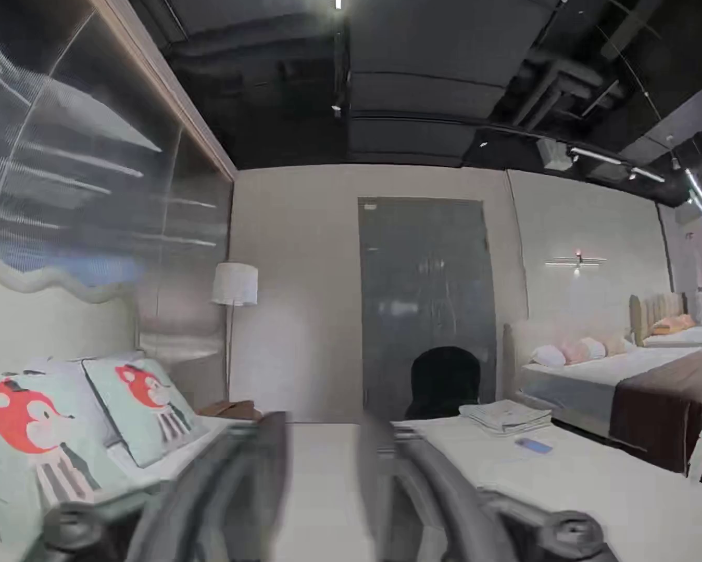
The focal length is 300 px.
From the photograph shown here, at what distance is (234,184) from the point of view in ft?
10.168

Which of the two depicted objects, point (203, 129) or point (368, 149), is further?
point (368, 149)

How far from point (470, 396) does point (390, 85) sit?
2.377 meters

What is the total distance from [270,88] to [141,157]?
2226 mm

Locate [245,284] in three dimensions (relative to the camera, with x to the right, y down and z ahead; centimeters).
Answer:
(-79.6, 2.1, 214.5)

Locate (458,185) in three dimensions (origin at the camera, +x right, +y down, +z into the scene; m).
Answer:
(1.248, -1.098, 3.183)

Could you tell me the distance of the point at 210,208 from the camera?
2.520 meters

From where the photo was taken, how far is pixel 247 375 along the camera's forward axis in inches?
106.25

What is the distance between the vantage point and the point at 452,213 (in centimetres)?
311.5

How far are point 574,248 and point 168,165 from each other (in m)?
4.374

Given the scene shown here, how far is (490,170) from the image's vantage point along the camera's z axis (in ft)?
10.654

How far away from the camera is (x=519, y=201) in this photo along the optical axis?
10.397 ft

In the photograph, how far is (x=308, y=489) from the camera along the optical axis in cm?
64.6

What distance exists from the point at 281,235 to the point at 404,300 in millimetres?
1420

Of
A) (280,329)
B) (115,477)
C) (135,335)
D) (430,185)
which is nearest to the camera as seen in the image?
(115,477)

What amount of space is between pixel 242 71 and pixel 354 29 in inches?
72.28

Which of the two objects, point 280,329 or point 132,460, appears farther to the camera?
point 280,329

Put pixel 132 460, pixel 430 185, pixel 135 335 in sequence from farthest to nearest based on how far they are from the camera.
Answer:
pixel 430 185
pixel 135 335
pixel 132 460

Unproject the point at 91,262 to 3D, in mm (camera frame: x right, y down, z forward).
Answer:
(-1209, -101, 1032)

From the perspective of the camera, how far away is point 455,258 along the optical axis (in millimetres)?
3034

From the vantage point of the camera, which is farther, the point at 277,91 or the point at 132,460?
the point at 277,91

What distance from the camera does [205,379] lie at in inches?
86.56

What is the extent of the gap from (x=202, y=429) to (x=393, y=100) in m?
2.650
